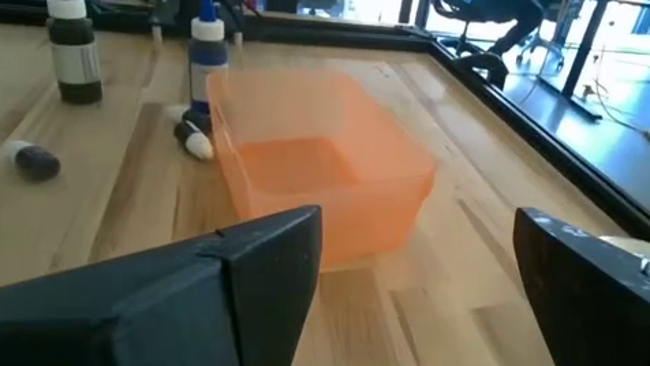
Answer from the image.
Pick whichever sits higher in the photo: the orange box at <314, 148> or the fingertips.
the orange box at <314, 148>
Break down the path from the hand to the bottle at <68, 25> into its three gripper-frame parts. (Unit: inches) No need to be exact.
11 in to the left, 1 in up and 12 in forward
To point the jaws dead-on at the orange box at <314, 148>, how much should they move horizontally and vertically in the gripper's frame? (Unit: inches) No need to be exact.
3 in to the left and 3 in down
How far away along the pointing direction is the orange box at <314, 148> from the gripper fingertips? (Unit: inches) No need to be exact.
11 in
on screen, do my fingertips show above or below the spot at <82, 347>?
above
